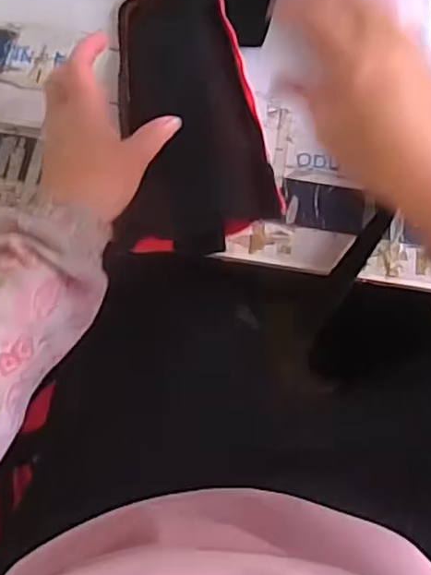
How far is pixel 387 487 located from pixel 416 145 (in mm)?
355

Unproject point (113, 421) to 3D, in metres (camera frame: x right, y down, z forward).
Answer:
(-0.090, 0.115, 0.586)

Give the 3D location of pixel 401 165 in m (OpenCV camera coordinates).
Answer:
(0.096, -0.063, 0.299)

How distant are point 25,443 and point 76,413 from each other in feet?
0.153

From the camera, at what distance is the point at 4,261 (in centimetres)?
37.2

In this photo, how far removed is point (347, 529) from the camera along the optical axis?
1.482 feet

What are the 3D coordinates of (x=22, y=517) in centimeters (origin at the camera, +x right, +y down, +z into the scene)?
(-15.6, 18.2, 55.1)

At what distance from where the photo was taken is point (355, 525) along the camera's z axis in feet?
1.492

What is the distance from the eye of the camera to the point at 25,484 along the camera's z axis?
556 mm

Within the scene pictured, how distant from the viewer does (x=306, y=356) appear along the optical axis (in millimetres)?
583

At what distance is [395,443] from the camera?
0.551 m

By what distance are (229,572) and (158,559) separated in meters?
0.040

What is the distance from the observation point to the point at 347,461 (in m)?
0.567

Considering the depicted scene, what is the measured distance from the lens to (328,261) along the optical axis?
48.7 centimetres

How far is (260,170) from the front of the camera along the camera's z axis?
1.480 feet

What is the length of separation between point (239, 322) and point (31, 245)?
26.6 cm
